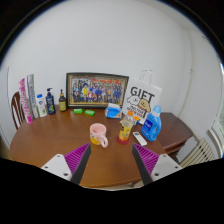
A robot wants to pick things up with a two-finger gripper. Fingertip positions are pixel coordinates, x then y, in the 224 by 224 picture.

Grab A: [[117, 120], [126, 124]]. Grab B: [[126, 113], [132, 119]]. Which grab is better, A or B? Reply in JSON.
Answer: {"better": "B", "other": "slips"}

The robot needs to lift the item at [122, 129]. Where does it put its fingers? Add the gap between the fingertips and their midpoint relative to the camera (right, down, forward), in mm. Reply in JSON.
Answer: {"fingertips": [[125, 114], [134, 117]], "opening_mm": 56, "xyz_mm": [97, 26, 486]}

